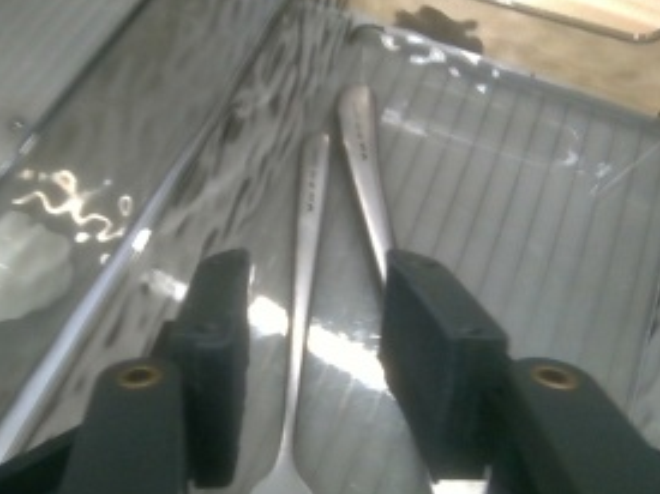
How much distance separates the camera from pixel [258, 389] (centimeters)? 18.5cm
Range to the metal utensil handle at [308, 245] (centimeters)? 20.5cm
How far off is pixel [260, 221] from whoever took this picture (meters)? 0.210m
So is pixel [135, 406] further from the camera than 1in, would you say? yep
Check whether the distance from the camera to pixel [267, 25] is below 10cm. nope
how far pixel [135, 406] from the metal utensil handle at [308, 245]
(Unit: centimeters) 14.4cm
